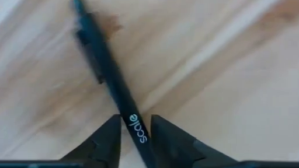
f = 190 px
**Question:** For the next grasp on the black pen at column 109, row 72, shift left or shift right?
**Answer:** Left

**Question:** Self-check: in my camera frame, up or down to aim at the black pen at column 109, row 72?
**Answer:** Up

